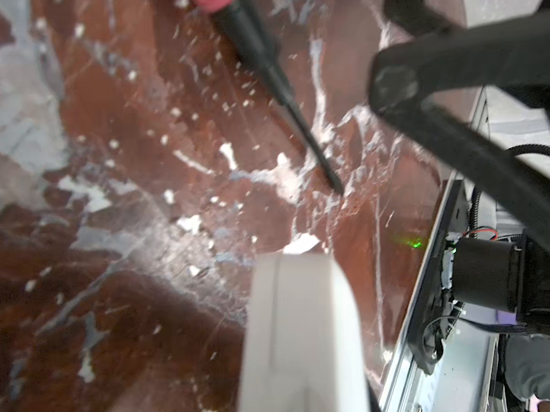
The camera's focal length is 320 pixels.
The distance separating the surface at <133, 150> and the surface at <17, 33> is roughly 3.4 centimetres.
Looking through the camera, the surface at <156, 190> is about 10.5 centimetres away.
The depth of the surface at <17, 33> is 8.0 centimetres.
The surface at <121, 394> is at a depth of 10.2 centimetres.
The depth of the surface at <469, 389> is 45.3 centimetres.
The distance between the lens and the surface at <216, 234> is 12.2 centimetres.
